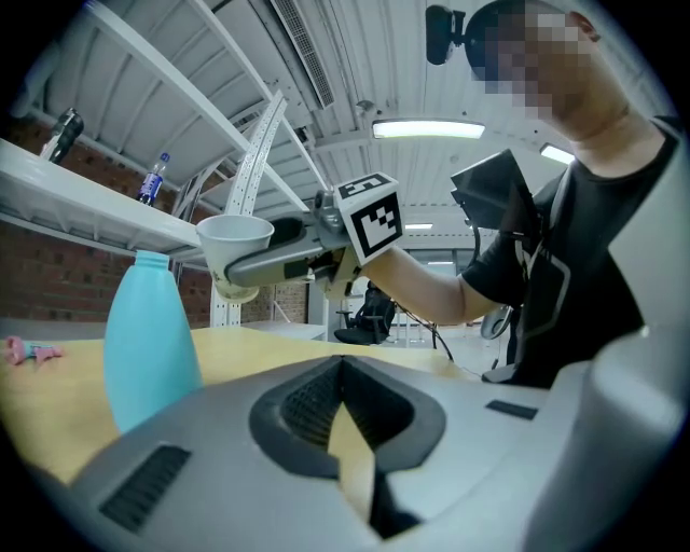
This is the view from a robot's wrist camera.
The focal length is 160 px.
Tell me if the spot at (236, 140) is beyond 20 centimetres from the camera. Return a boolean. true
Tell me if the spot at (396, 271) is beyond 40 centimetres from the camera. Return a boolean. false
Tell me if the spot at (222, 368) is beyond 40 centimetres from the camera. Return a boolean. false
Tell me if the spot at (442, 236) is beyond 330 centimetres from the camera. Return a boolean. true
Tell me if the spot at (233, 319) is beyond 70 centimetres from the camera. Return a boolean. false
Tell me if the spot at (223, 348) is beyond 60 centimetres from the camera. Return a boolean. false
